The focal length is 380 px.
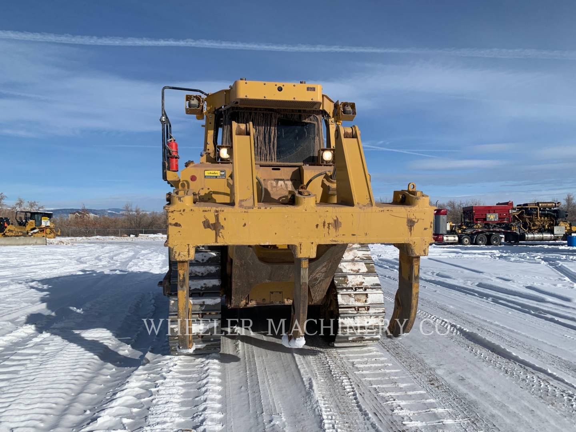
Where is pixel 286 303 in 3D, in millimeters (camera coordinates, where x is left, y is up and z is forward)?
(17, -1042, 4457)

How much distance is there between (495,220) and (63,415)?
26.5 meters

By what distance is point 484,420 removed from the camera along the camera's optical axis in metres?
2.82

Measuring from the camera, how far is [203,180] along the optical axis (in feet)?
13.8

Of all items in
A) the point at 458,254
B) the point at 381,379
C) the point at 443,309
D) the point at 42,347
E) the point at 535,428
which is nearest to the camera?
the point at 535,428

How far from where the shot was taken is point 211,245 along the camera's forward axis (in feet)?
8.90

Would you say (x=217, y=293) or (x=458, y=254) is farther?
(x=458, y=254)

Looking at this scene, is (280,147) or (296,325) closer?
(296,325)

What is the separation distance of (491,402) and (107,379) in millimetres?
3367

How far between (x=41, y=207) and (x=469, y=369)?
53.1m

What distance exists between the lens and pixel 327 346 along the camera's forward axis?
441cm

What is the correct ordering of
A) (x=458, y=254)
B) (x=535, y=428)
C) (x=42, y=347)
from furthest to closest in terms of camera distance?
(x=458, y=254) → (x=42, y=347) → (x=535, y=428)

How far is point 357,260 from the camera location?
4.40 m

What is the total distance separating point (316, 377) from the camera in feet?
11.8

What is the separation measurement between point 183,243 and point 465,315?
16.0 feet

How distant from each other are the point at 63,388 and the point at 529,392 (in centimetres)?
402

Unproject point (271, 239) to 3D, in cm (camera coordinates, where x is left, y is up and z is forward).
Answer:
(12, -17, 279)

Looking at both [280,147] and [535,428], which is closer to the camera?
[535,428]

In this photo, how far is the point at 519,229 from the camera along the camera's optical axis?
24.4 meters

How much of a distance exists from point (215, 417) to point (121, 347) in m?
2.12

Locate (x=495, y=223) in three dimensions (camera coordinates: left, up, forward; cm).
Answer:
(-1358, -48, 2453)

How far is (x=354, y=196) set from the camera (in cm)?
304

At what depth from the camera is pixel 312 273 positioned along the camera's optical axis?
384 centimetres
